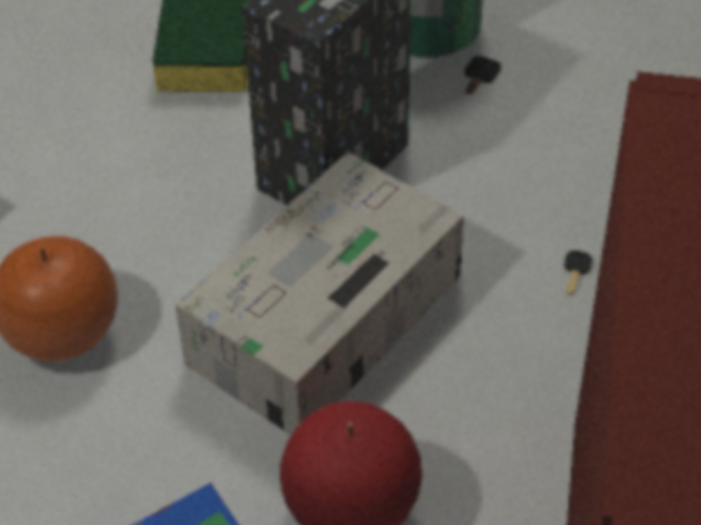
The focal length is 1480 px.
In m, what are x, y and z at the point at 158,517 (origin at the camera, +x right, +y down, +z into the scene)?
(-0.100, 0.133, 0.791)

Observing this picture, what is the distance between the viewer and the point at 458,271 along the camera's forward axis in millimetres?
990

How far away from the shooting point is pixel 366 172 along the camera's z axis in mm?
978

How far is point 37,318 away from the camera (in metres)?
0.906

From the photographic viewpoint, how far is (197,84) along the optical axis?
1114 mm

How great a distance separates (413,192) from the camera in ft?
3.167

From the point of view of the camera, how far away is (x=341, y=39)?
3.028 feet

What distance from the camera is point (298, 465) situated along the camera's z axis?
82.7 cm

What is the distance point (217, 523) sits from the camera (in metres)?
0.787

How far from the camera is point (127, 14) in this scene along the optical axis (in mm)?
1184
